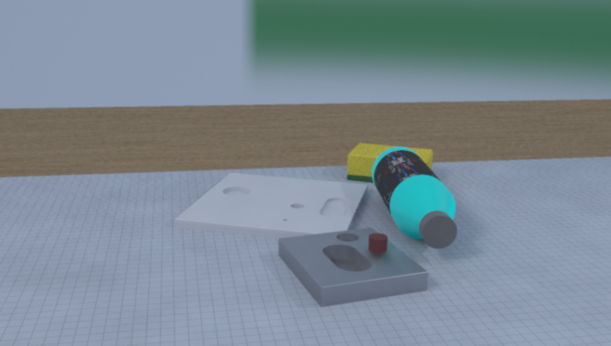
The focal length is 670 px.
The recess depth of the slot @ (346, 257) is 0.014 m.
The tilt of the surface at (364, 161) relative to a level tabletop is 89 degrees.
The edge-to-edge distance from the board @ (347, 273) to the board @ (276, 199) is 0.006 m.
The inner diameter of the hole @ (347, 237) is 0.020 m.
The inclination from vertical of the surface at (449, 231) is 0 degrees.
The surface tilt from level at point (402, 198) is 62 degrees.
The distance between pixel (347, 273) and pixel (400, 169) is 0.176 m.
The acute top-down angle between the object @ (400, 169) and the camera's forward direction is 4 degrees.
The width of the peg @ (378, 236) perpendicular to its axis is 0.016 m.
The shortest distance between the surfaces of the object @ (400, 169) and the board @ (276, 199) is 0.012 m.
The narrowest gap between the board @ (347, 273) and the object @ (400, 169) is 0.023 m.
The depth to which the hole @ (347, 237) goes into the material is 0.007 m.
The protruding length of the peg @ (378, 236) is 0.011 m.
